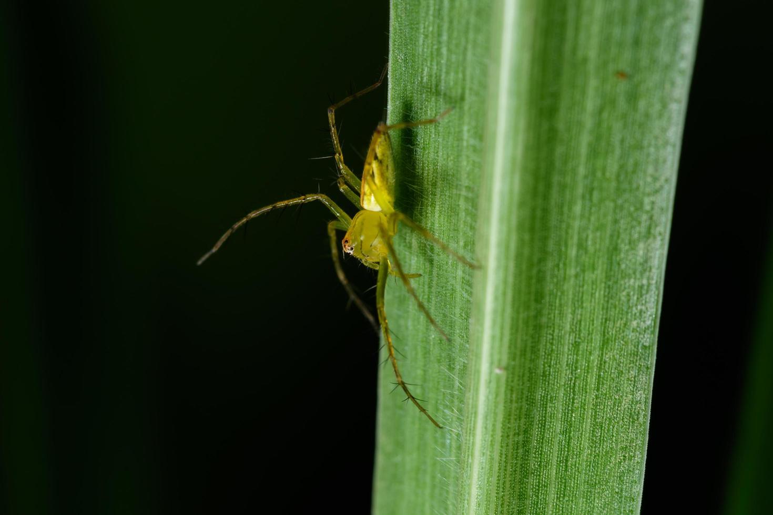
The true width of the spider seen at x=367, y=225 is 0.4 inches.
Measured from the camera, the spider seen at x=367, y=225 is 2.0 inches away.
